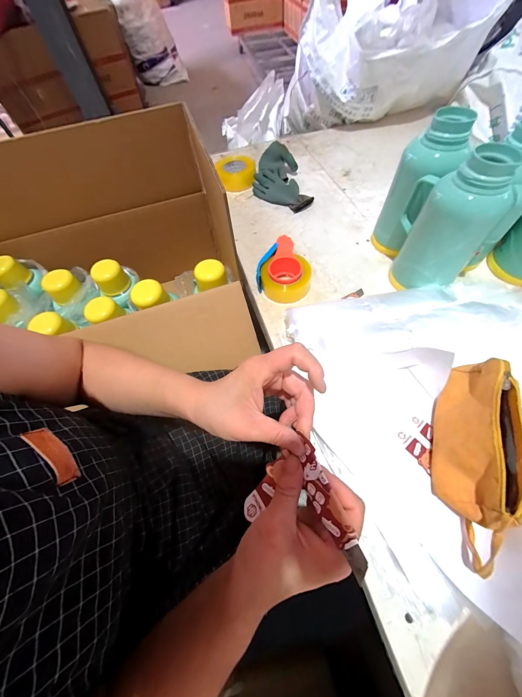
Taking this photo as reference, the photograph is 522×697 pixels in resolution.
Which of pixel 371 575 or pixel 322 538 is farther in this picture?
pixel 371 575

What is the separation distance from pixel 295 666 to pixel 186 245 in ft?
4.28

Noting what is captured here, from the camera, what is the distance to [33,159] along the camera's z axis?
2.090 ft

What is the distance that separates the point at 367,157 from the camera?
2.905 feet

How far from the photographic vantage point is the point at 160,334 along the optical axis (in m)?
0.59

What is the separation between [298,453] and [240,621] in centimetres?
13.5

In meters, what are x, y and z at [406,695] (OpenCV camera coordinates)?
(0.176, 0.419, 0.304)

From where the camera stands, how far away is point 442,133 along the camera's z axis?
465 mm

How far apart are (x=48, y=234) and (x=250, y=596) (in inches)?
40.59

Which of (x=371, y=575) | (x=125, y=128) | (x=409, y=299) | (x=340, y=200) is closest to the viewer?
(x=371, y=575)

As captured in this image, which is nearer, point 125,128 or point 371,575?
point 371,575

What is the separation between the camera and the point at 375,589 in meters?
0.35

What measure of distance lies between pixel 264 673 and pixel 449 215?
1.18 m

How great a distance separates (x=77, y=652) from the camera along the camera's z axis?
0.18 meters

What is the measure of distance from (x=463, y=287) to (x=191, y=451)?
0.66 meters

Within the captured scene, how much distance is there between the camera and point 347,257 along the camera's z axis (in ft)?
2.16

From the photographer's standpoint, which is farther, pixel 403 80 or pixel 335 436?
pixel 403 80

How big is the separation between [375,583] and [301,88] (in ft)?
5.07

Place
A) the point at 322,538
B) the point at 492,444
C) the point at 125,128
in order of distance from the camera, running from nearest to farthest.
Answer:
the point at 322,538 < the point at 492,444 < the point at 125,128

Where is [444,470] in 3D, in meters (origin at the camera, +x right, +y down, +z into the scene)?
(0.260, 0.173, 0.357)

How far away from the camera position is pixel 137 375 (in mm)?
303

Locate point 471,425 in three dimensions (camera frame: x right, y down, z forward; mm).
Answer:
(282, 103, 337)

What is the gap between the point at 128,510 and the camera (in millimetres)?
271
